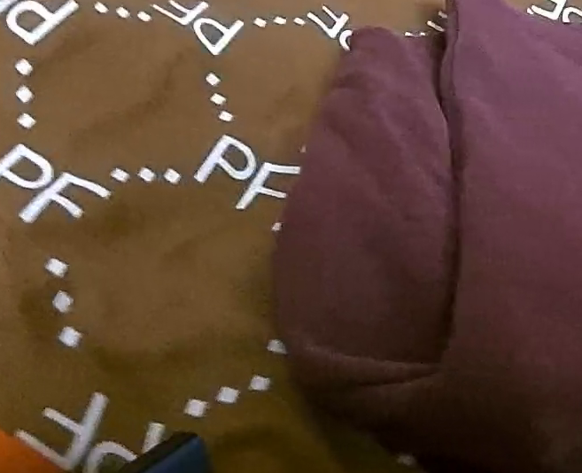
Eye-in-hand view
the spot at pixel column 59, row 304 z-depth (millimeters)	155
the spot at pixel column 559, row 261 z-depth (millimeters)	175
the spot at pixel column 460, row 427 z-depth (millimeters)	146
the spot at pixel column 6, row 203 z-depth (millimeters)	163
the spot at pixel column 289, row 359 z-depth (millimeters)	164
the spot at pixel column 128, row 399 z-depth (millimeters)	150
